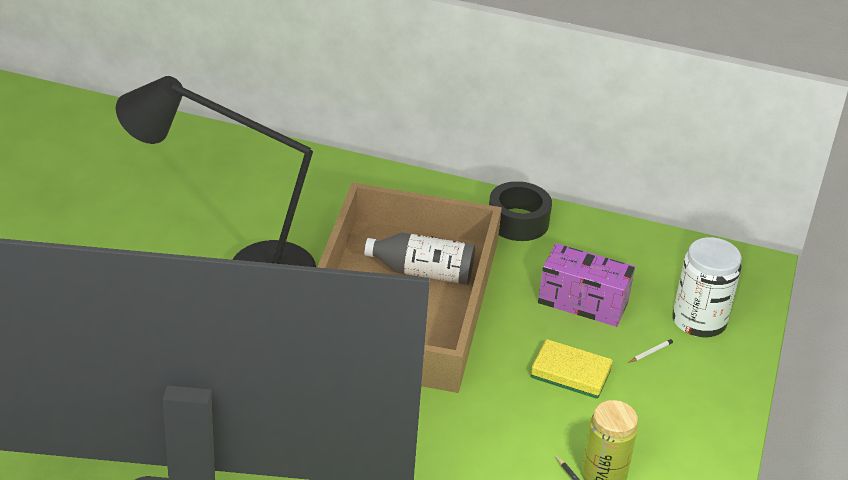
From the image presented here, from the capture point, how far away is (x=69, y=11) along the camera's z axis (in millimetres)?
2832

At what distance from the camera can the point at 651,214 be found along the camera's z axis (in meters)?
2.696

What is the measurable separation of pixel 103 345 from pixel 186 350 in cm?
10.1

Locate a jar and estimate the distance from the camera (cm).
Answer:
(610, 441), 201.1 cm

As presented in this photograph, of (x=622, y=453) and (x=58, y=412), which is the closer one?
(x=58, y=412)

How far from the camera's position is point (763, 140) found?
2532mm

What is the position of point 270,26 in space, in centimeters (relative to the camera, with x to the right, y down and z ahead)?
(-28.6, -39.7, 270.8)

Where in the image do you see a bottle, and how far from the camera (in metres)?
(424,256), 2.369 metres

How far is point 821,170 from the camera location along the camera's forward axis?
2.532 m

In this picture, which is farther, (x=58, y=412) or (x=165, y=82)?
(x=165, y=82)

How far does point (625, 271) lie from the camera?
2337 millimetres

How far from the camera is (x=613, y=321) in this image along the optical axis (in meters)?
2.345

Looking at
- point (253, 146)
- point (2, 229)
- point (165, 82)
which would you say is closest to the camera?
point (165, 82)

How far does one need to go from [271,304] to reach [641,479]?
2.248ft

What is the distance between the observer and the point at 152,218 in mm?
2499

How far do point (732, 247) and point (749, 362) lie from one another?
184mm

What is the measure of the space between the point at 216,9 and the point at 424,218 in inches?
23.66

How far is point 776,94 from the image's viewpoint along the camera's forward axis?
97.33 inches

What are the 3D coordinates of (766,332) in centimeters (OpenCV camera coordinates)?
(55.6, 15.0, 236.1)
